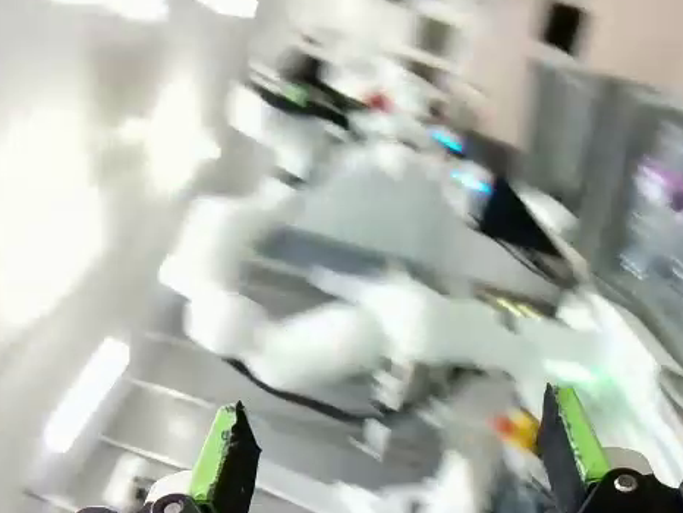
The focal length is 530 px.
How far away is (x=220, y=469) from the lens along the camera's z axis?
0.111 meters

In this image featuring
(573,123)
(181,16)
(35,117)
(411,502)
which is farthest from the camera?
(181,16)

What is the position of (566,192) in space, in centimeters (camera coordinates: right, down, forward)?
(38.7, -11.4, 86.7)

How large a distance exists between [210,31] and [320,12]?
5.857ft

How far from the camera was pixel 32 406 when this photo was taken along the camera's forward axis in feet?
7.400

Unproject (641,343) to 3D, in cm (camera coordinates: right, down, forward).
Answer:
(27.4, 7.8, 43.3)

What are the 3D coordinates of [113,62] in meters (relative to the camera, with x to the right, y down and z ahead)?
(-1.160, -0.984, 2.430)

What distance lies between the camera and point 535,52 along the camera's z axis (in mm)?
1767

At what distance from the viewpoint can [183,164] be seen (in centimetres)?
375.6

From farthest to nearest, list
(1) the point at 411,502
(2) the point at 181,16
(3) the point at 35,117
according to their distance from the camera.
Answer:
1. (2) the point at 181,16
2. (3) the point at 35,117
3. (1) the point at 411,502

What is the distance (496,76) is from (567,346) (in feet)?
4.767

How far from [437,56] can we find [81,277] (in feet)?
13.315

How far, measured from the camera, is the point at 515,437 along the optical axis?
975 millimetres

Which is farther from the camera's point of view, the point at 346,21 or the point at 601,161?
the point at 346,21

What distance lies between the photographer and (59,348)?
2.468 meters

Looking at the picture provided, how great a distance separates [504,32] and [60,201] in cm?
208.4

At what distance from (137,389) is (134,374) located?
0.111 meters

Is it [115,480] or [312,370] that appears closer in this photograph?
[312,370]

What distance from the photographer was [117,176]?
279.3cm

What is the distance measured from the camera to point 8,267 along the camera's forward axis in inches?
76.14

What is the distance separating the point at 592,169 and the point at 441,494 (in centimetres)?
87.3

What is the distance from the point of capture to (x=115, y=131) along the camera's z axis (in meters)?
2.631

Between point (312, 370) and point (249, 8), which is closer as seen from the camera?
point (312, 370)
